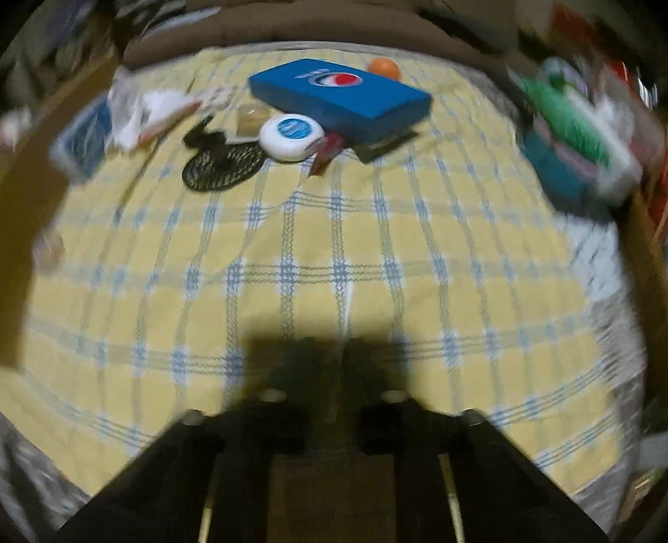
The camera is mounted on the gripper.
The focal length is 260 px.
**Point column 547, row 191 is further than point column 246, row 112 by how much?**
27 millimetres.

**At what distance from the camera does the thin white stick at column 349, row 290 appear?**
135 millimetres.

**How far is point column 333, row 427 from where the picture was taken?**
105 millimetres.

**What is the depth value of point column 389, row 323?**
129 millimetres.

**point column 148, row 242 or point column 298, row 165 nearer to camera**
Point column 148, row 242.

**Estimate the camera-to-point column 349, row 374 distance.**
117 millimetres.

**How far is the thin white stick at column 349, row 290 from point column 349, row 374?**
42 millimetres.

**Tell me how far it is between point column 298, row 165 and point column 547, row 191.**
245 millimetres.

